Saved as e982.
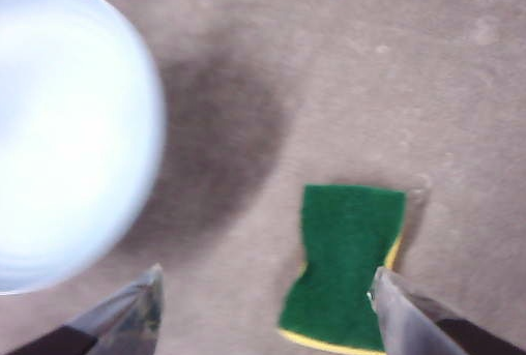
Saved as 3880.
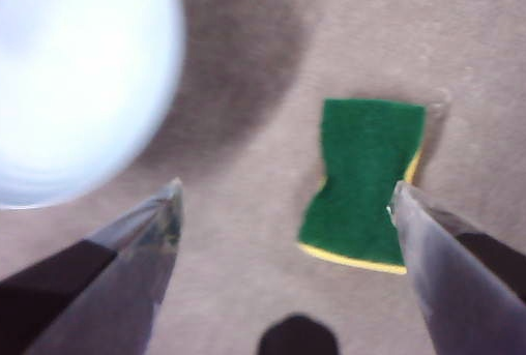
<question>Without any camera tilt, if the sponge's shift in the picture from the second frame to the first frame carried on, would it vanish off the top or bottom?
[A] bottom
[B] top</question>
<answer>A</answer>
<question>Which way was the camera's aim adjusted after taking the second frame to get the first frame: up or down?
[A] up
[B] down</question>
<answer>A</answer>
